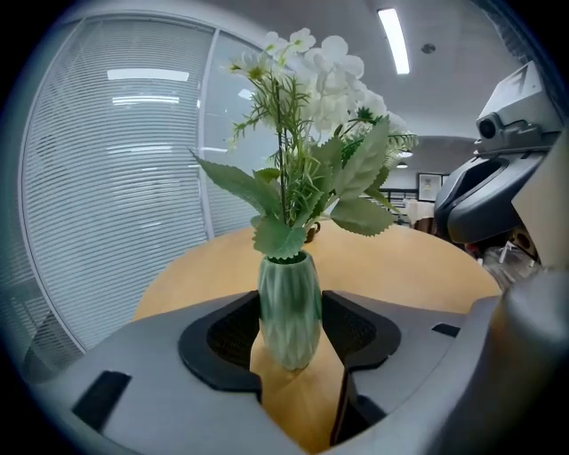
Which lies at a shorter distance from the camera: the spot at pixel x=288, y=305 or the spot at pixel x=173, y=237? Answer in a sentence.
The spot at pixel x=288, y=305 sits closer.
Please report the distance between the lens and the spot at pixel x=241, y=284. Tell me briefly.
Close to 9.9 in.
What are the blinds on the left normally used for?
They are used to block light and give privacy.
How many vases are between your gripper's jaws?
There is one vase between my gripper's jaws.
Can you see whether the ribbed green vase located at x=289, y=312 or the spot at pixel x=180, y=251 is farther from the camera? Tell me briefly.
The spot at pixel x=180, y=251, by depth.
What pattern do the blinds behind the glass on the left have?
Thin horizontal slats
